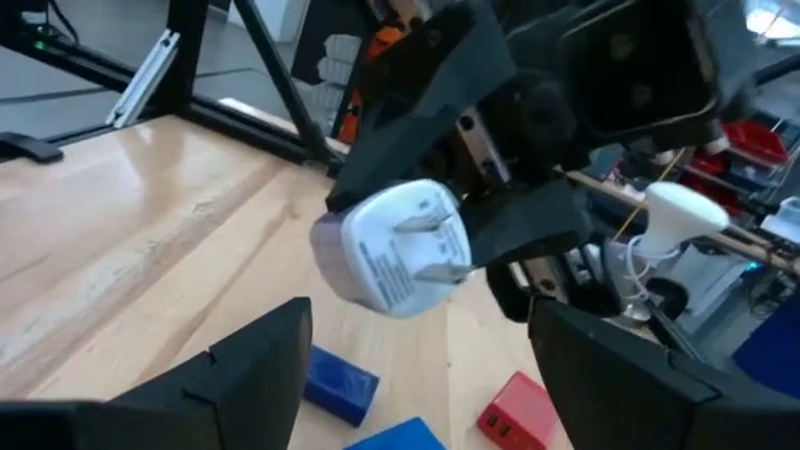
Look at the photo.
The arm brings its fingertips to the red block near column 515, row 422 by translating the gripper 8.1 cm right, 15.6 cm down and 12.7 cm forward.
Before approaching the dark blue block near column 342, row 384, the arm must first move 3.3 cm left and 12.3 cm down.
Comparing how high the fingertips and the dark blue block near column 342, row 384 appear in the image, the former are higher.
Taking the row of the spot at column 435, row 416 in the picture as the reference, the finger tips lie above it.
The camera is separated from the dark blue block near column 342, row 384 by 26.9 cm.
